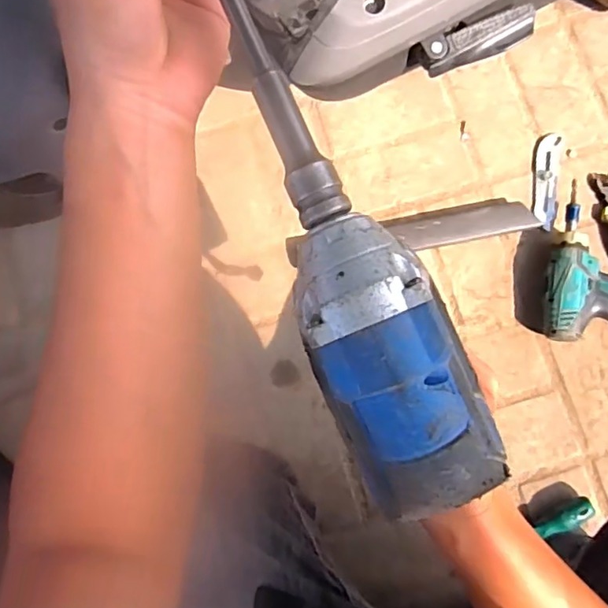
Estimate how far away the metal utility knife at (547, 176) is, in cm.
79.6
